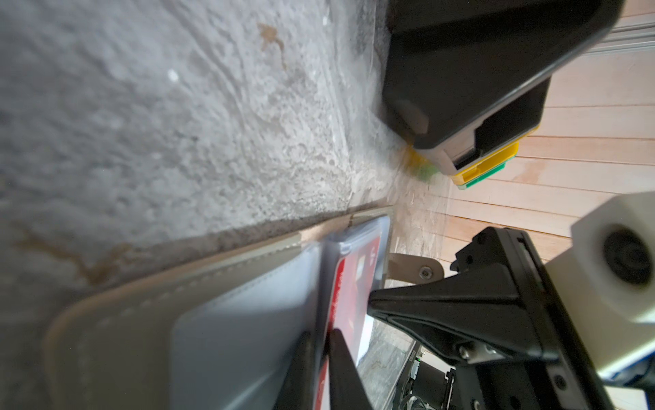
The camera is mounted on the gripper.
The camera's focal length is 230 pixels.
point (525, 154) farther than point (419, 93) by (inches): 21.0
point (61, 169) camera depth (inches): 1.4
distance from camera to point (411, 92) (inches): 4.5
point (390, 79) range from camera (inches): 4.8
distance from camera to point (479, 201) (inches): 27.6
